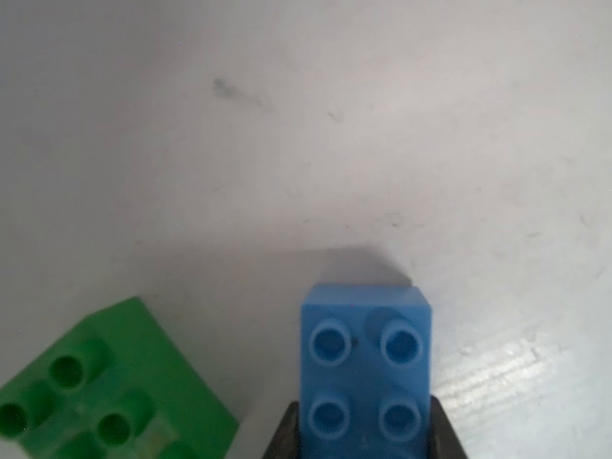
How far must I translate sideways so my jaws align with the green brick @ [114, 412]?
Left: 5.5 cm.
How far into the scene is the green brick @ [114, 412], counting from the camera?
Approx. 7.5 cm.
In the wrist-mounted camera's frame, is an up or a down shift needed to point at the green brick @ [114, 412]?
Up.
